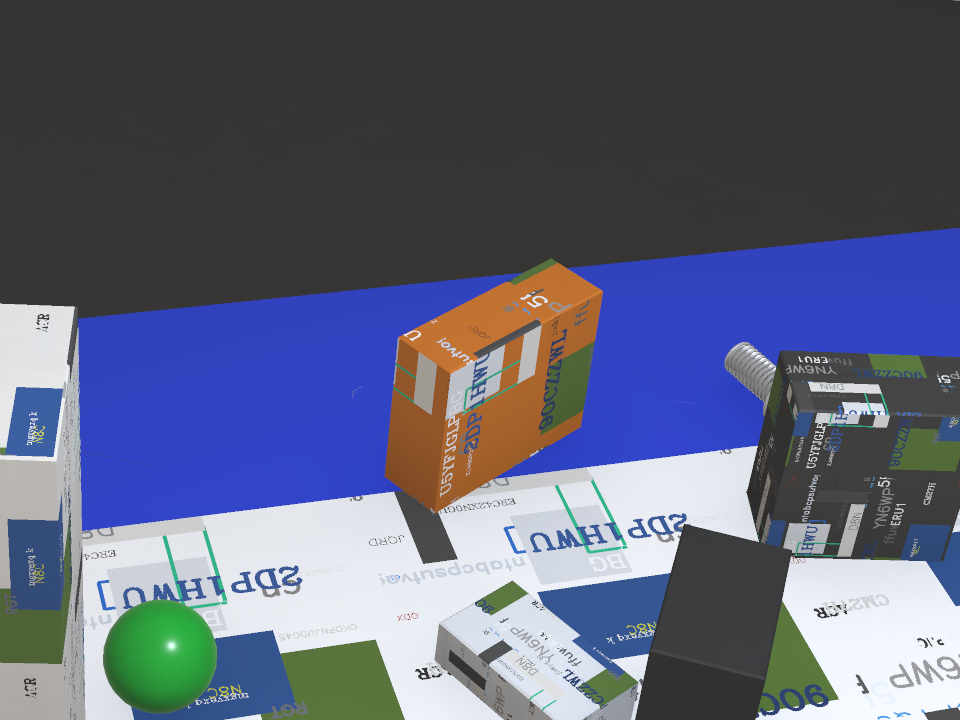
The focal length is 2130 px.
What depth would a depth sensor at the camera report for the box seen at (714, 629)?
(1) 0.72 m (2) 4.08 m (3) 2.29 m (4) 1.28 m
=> (1)
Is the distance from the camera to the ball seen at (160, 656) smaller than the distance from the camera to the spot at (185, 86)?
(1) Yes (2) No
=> (1)
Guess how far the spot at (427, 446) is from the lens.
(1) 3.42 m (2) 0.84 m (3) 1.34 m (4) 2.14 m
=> (2)
